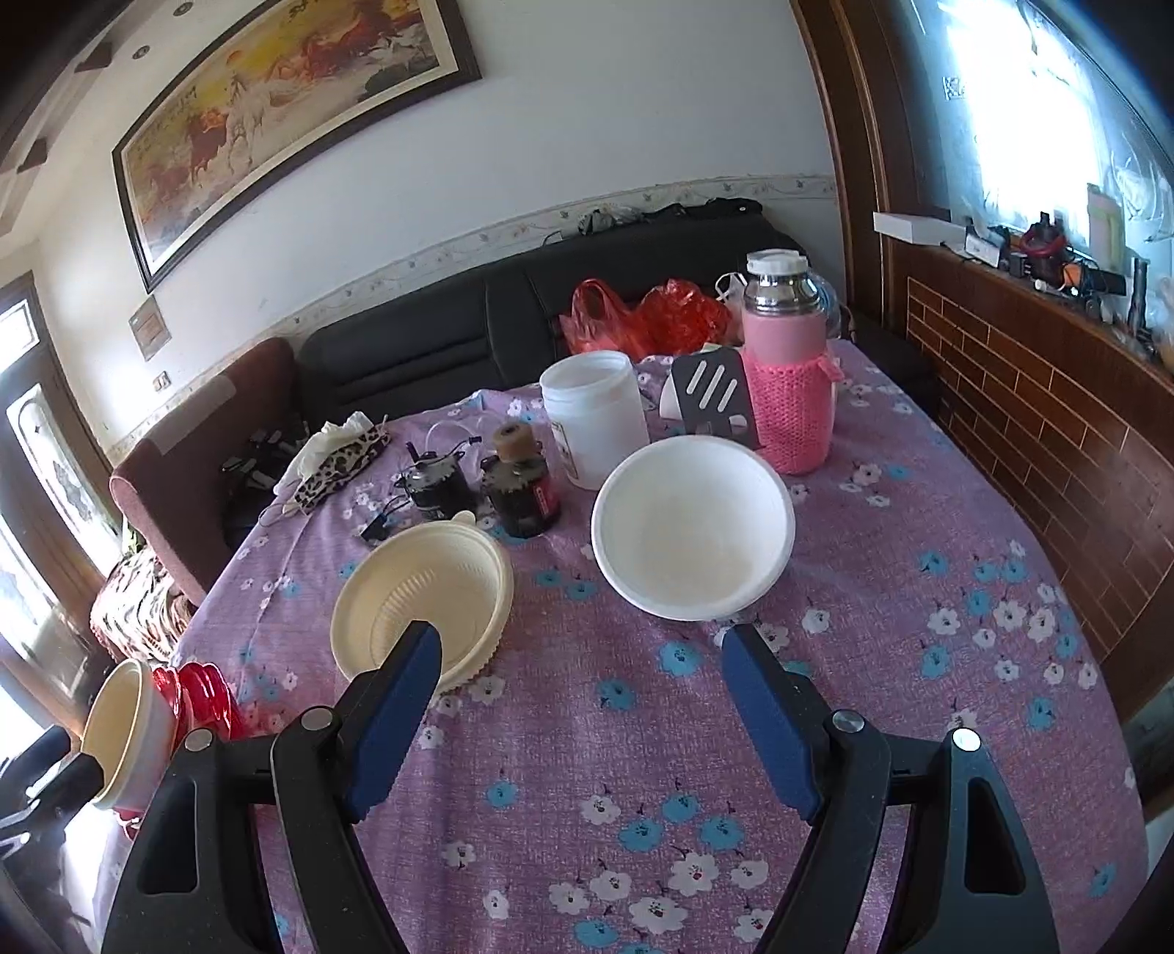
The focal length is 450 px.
Q1. Looking at the white bowl at x=695, y=518, how wide is it?
A1. About 134 mm.

Q2. Tell me the distance from the camera to the purple floral cloth at x=580, y=800.
A2. About 213 mm.

Q3. I'd like the distance from the camera to the white bowl at x=695, y=518.
A3. Roughly 318 mm from the viewpoint.

